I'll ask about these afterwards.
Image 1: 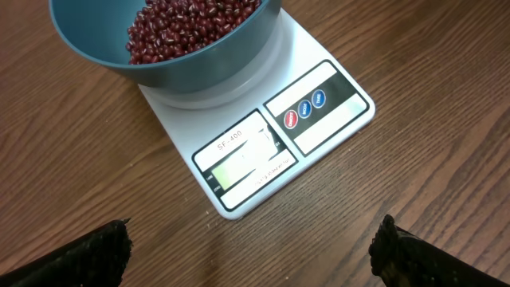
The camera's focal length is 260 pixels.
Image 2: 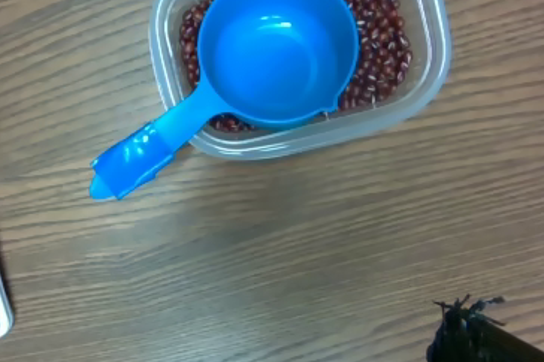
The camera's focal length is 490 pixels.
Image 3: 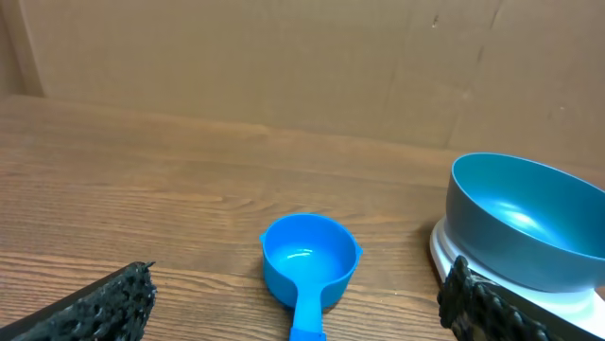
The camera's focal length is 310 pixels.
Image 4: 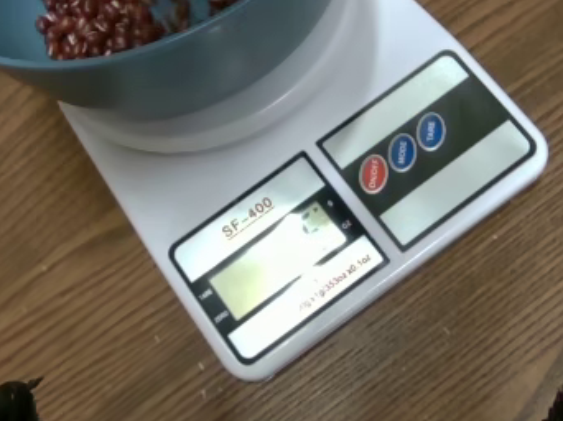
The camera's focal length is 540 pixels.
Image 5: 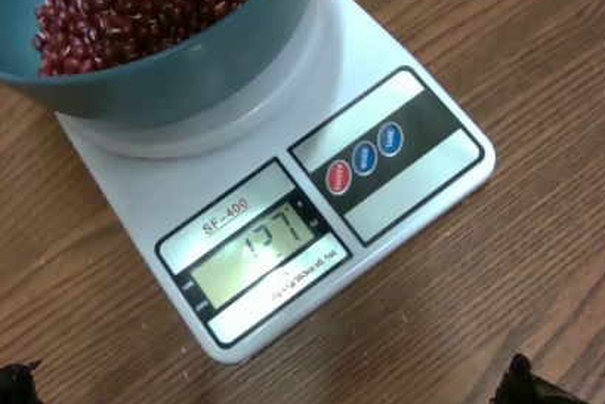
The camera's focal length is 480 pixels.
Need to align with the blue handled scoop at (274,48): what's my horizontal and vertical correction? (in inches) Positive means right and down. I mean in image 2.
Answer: (+1.7, -0.3)
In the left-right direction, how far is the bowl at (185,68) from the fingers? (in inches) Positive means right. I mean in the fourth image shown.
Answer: -1.3
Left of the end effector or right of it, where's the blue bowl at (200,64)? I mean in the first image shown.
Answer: left
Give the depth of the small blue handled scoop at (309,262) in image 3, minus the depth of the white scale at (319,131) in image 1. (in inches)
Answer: 4.3
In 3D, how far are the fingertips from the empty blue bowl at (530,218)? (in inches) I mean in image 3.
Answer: 14.7
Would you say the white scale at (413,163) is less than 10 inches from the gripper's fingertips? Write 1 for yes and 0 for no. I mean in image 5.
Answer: 1
